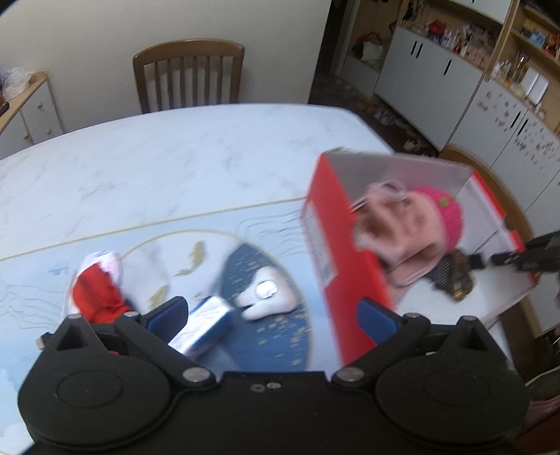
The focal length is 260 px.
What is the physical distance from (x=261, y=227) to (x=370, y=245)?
0.447ft

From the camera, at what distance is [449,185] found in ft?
1.092

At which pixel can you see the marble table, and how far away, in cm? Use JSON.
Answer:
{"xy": [158, 158], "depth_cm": 36.7}

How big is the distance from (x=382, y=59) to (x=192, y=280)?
8.766 ft

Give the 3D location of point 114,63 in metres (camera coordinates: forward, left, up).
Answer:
(0.721, 0.647, 0.701)

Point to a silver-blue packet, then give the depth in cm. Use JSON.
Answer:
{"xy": [203, 322], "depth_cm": 19.4}

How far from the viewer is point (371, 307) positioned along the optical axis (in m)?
0.118

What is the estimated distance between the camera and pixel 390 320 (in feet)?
0.327

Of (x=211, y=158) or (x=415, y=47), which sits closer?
(x=211, y=158)

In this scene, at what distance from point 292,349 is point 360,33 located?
2986mm

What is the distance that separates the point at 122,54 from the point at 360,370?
1.179 metres

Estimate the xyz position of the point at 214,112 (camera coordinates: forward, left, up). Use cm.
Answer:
(46.1, 12.1, 24.7)

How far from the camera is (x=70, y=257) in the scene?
0.250m

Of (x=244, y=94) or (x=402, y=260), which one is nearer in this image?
(x=402, y=260)

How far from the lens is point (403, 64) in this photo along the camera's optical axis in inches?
64.60

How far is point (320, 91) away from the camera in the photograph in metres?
2.224

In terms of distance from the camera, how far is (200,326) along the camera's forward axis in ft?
0.629

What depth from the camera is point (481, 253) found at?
1.002ft

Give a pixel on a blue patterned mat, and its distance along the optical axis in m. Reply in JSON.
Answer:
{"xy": [140, 252], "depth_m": 0.274}

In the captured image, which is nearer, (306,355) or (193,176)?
(306,355)
